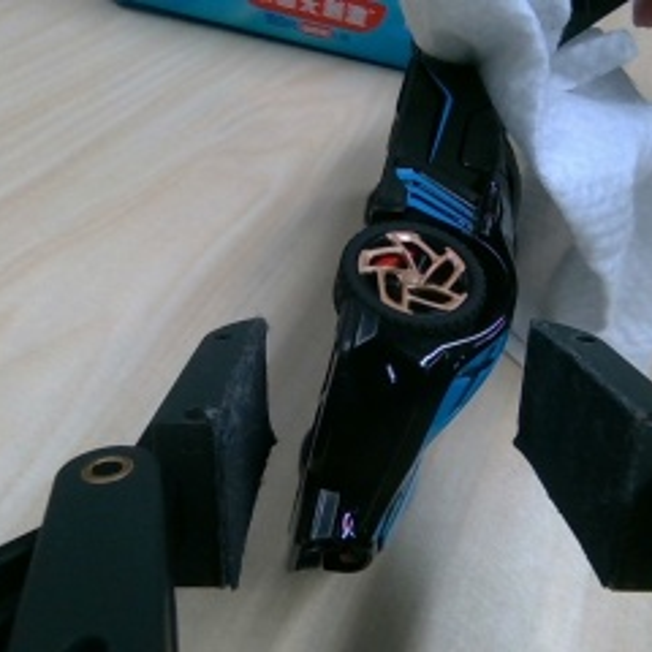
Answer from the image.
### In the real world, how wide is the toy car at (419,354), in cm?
2.5

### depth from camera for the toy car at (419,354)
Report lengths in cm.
7.8

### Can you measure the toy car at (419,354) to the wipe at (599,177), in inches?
2.8

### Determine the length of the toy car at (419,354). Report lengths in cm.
9.1

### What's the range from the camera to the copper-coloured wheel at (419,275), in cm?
8.3

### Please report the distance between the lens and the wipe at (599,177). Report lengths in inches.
4.8

